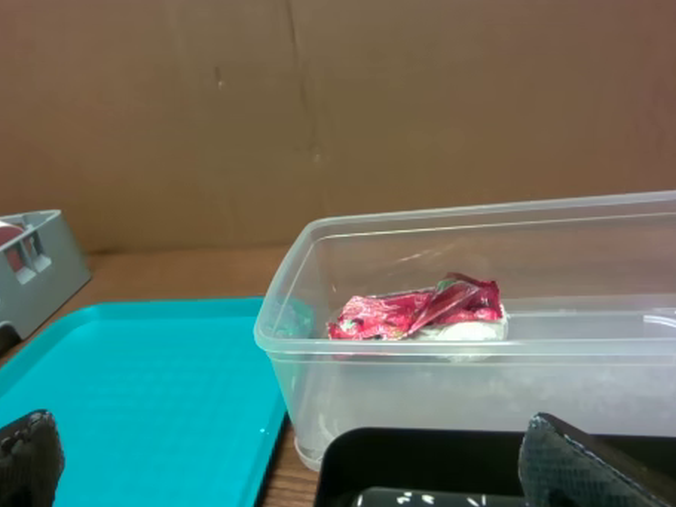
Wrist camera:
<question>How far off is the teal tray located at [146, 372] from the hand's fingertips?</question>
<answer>about 15.1 in</answer>
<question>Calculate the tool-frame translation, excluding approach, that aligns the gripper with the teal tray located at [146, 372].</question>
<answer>left by 5.3 in, then down by 8.2 in</answer>
